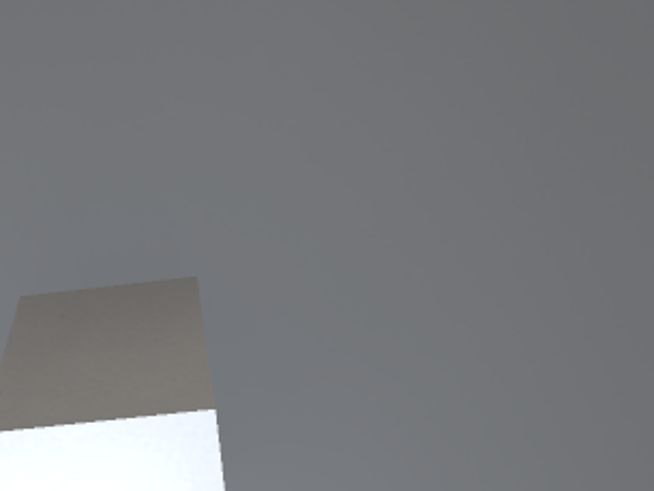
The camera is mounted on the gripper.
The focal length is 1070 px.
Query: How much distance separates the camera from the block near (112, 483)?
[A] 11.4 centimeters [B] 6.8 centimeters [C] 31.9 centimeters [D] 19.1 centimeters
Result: [A]
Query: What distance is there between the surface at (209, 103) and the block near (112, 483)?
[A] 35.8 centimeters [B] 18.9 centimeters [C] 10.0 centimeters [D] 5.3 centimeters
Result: [D]
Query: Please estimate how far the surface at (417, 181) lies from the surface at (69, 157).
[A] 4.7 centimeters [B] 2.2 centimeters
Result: [A]
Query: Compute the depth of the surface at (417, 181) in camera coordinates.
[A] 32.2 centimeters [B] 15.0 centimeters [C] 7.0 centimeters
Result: [B]
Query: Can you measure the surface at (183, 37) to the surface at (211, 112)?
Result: 1.1 centimeters
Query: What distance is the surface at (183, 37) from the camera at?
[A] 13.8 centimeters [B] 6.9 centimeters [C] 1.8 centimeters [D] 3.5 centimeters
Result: [A]
